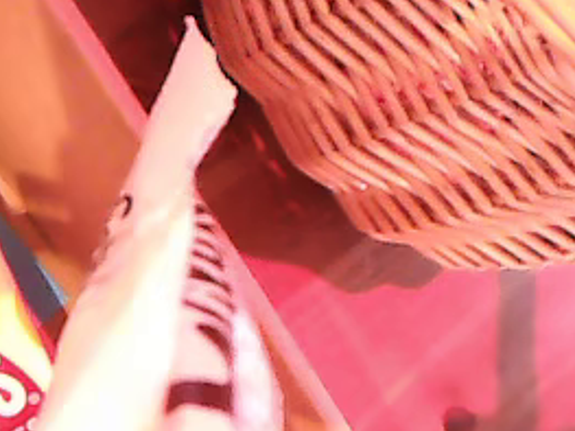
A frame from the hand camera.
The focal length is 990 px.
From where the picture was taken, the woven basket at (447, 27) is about 219 mm away.
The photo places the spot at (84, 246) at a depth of 241 mm.
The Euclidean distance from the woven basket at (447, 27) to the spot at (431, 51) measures 8 mm.
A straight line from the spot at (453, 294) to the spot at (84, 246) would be 152 mm long.
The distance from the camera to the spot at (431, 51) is 226 mm.
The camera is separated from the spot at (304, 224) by 310 mm.
